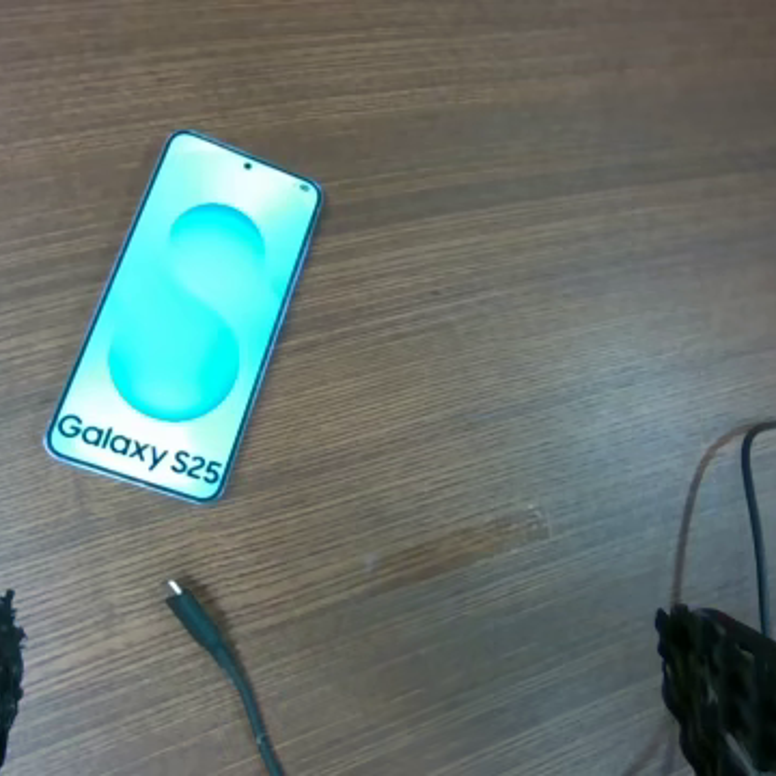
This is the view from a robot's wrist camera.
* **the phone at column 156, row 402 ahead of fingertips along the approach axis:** 6.8 in
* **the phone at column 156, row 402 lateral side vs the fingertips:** Left
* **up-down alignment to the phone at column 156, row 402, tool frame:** 2.1 in down
